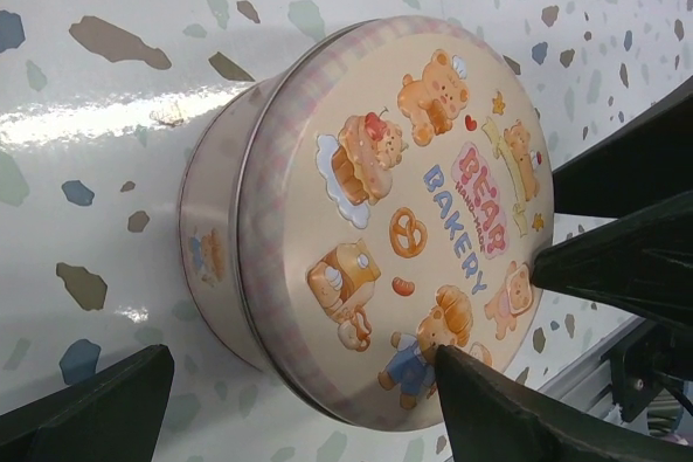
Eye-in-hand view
Q: My fingers vs the bakery-print lid: how far apart, left to right, in m?
A: 0.028 to the right
Q: what is distance of the bakery-print lid to the camera
(in m) Just the number.
A: 0.131
